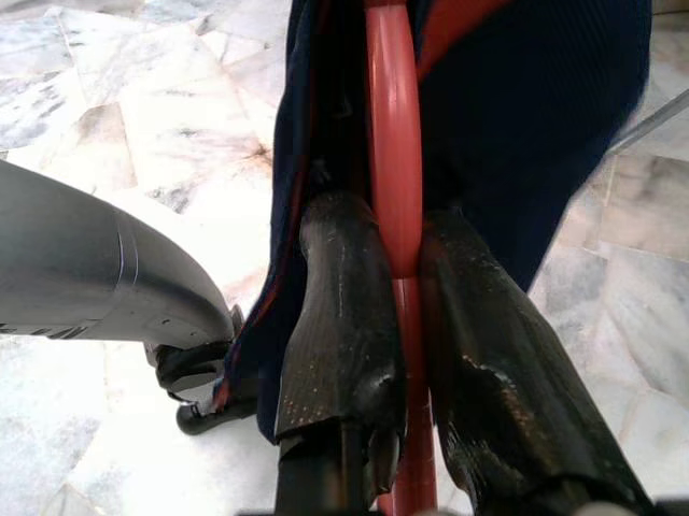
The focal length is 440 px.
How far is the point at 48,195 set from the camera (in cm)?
23.7

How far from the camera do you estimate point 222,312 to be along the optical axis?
396 millimetres

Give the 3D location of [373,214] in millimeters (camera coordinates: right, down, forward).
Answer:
(5, -7, 84)

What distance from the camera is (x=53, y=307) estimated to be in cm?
24.7

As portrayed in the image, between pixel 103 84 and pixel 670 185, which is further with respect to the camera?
pixel 103 84

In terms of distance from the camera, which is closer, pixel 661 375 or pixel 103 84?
pixel 661 375

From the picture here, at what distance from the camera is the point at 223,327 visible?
1.316 ft

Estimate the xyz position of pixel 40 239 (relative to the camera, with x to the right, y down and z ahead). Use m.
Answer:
(-0.158, -0.007, 0.224)

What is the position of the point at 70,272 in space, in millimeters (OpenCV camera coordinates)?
(-154, 11, 241)

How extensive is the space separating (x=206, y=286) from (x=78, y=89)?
1.108m

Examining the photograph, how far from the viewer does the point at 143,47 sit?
126.7 centimetres

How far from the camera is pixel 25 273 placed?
0.726ft

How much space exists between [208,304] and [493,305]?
33.5cm

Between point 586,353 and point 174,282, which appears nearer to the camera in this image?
point 174,282

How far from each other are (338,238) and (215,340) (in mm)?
355

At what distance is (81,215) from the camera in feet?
0.819

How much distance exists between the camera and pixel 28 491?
0.668 meters

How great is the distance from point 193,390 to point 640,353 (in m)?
0.773

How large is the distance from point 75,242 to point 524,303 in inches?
9.95

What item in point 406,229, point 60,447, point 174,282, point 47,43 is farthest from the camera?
point 47,43

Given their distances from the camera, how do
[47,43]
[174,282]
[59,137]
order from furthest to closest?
[47,43], [59,137], [174,282]

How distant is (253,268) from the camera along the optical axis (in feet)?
2.861

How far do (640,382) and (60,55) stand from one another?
1.638 m
